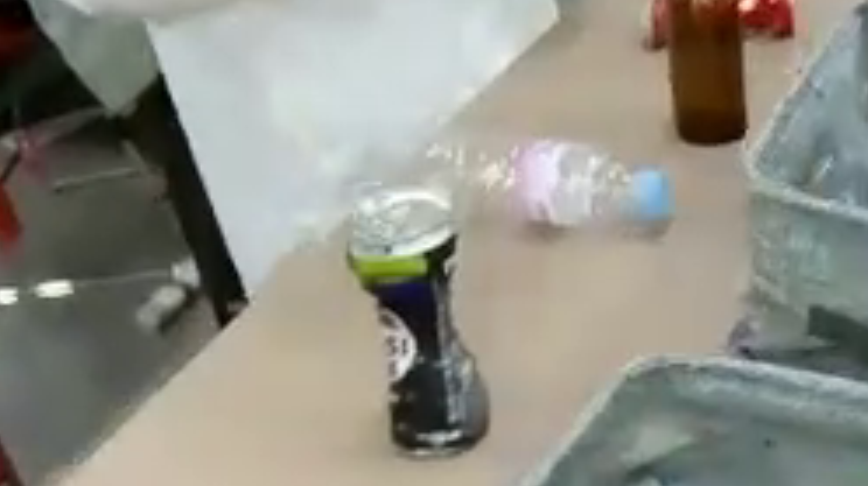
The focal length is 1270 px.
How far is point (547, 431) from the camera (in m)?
0.664
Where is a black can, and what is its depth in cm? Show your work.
Position in the image: (404, 229)
Edges: (391, 190), (444, 454)
Apparent size = sqrt((444 - 391)^2 + (454 - 190)^2) = 269 px
Physical size: about 13.8 cm
Distance from the camera = focal length * physical size / apparent size = 1270 * 13.8 / 269 = 65.2 cm
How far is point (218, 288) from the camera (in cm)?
138.0
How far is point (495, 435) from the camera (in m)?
0.666
